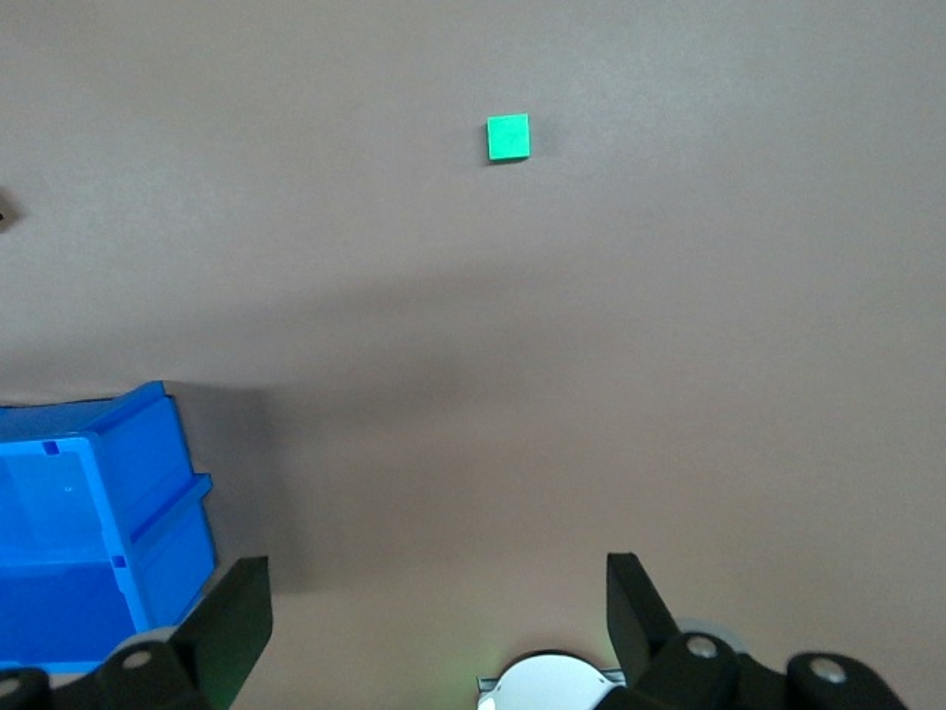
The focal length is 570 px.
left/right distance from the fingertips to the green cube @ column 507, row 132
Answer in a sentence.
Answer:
Centering the tool tip on the green cube @ column 507, row 132 calls for a sideways translation of 41 mm to the right.
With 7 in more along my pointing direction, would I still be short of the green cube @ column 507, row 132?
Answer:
Yes
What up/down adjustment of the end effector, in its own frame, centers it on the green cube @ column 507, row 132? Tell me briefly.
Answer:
It's 216 mm up in the gripper's frame.
